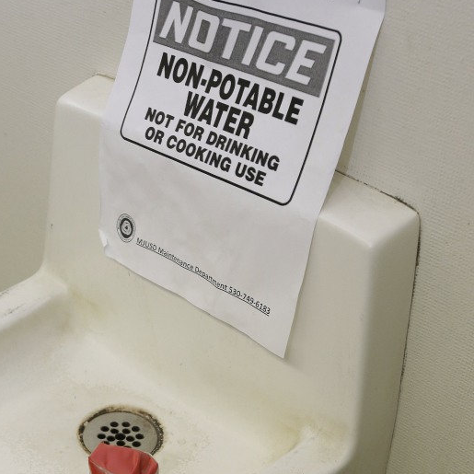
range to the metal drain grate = 42.9 inches.
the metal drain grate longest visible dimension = 2.4 inches.
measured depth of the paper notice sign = 39.1 inches.
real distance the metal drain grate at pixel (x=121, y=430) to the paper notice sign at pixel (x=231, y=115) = 9.7 inches.
